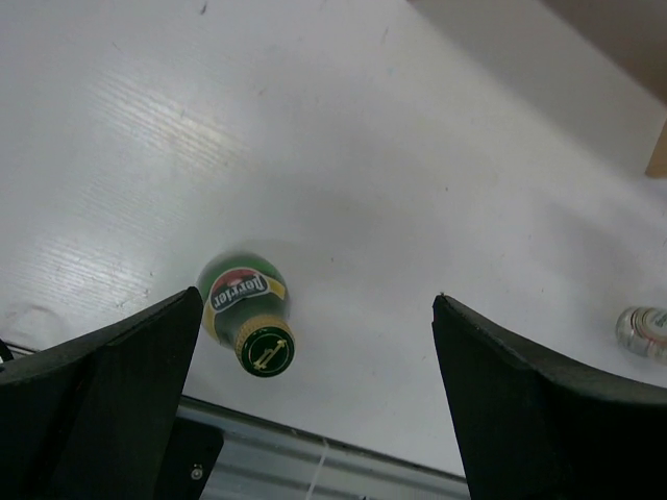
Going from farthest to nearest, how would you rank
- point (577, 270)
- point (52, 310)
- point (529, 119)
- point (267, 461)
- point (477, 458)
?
1. point (577, 270)
2. point (529, 119)
3. point (267, 461)
4. point (52, 310)
5. point (477, 458)

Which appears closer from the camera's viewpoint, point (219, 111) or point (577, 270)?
point (219, 111)

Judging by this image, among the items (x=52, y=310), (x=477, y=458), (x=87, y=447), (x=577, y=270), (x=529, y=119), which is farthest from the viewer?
(x=577, y=270)

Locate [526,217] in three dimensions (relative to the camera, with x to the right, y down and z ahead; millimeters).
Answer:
(220, -40, 459)

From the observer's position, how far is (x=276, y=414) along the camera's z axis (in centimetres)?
39.1

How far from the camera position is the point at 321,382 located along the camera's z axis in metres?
0.402

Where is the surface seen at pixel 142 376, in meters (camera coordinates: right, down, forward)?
(-0.049, 0.032, 0.104)

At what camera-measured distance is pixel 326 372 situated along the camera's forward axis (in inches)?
15.86

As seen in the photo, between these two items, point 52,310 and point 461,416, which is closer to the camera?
point 461,416

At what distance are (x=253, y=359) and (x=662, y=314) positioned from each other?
1.712 feet

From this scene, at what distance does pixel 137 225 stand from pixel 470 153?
1.087 feet

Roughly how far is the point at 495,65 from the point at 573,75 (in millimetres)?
109

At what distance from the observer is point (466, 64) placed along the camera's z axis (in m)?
0.417

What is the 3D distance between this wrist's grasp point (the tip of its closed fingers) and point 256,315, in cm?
7.4

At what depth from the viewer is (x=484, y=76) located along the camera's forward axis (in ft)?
1.393

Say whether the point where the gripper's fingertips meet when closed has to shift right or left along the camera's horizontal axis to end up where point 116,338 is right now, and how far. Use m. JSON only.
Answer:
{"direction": "left", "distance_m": 0.045}

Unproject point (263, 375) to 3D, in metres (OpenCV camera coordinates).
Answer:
(-0.032, 0.057, 0.189)

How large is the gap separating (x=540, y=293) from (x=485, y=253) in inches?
3.73

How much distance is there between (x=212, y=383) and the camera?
370 millimetres

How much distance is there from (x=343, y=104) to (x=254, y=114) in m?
0.084

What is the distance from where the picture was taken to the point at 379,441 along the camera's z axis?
1.407 feet

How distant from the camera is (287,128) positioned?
0.368 m

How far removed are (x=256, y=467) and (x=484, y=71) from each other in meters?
0.460

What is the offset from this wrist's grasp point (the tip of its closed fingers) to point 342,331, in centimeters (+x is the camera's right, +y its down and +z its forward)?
(1.6, 6.1, 25.4)

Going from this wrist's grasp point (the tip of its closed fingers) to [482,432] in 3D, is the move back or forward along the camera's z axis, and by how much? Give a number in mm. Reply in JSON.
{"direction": "back", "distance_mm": 50}

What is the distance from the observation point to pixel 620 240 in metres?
0.509

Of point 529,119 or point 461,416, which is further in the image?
point 529,119
